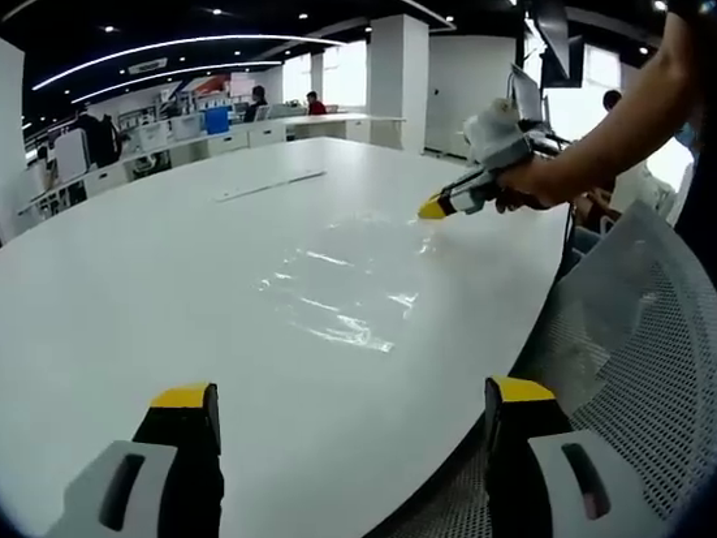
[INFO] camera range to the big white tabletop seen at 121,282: 0.3 m
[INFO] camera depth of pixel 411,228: 0.4 m
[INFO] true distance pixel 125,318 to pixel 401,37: 4.8 m
